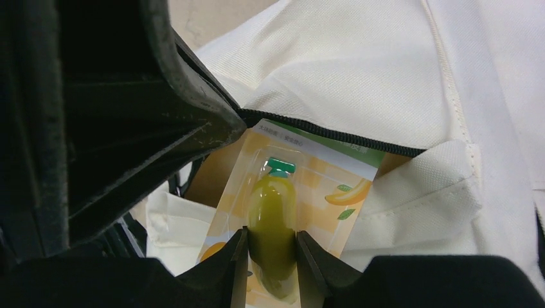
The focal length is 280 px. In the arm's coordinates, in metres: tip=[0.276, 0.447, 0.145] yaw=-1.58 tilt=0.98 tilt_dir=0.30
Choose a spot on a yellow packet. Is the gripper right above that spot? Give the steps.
Yellow packet: pixel (318, 185)
Where the gripper would land: (273, 226)
Gap right in the image ≈ 0.021 m
Gap up in the image ≈ 0.022 m
Image right, in the arm's axes = (cos(yaw), sin(yaw)) = (cos(-1.58), sin(-1.58)) = (-0.009, -1.000)
Image up, in the arm's axes = (-sin(yaw), cos(yaw)) = (1.000, -0.009)
Move = gap right * image right + gap up * image up = 0.021 * (-0.009, -1.000) + 0.022 * (1.000, -0.009) = (0.022, -0.021) m
New position = tip + move = (0.276, 0.447) + (0.022, -0.021) = (0.298, 0.426) m
Distance to move = sqrt(0.022^2 + (-0.021)^2) = 0.030 m
Lined up (within 0.02 m)? 0.030 >= 0.02, so no
